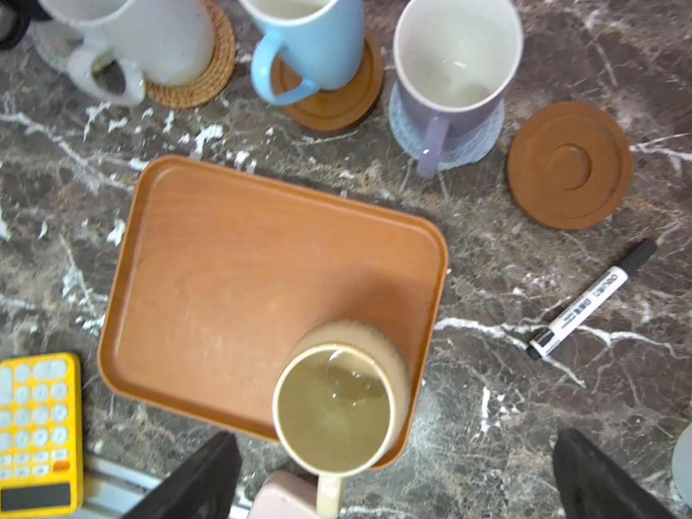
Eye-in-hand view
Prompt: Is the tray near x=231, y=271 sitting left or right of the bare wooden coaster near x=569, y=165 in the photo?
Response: Left.

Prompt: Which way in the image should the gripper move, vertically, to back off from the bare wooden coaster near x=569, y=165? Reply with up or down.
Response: Down.

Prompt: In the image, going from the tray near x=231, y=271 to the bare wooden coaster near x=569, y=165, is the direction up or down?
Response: Up.

